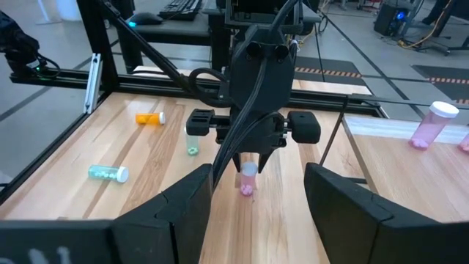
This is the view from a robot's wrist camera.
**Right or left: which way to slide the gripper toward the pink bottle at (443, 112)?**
right

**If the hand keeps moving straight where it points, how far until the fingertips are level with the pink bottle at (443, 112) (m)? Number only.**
0.173

